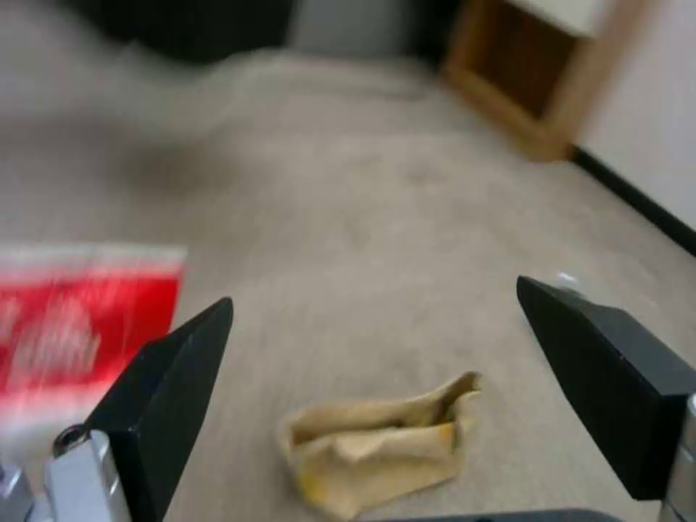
Question: Identify the one closer to the camera: the tan paper wrapper at pixel (378, 450) or the spot at (387, 288).
A) the spot at (387, 288) B) the tan paper wrapper at pixel (378, 450)
Answer: B)

Question: What's the camera's distance to the spot at (182, 109)?
A) 66.1 cm B) 137.8 cm C) 287.1 cm
Answer: A)

Question: In three-dimensional space, how far apart are the tan paper wrapper at pixel (378, 450) and the spot at (609, 207)?
A) 119.4 cm B) 326.2 cm C) 72.2 cm D) 197.4 cm
Answer: A)

Question: I'm trying to figure out if the spot at (206, 483) or the spot at (609, 207) is closer to the camera. Which?
A) the spot at (206, 483) B) the spot at (609, 207)
Answer: A)

Question: does the spot at (453, 104) sit further than 70 cm away from the lens
A) No B) Yes
Answer: B)

Question: Distance of the spot at (310, 362) relative to the spot at (182, 109)?
A) 78.4 cm B) 48.2 cm
Answer: B)

Question: Between the spot at (654, 23) and the spot at (310, 362), which is at greater depth?
A) the spot at (310, 362) B) the spot at (654, 23)
Answer: B)

Question: Based on this photo, what's the distance between the spot at (453, 104) and the spot at (654, 23)?
A) 103.7 cm B) 59.6 cm
Answer: B)

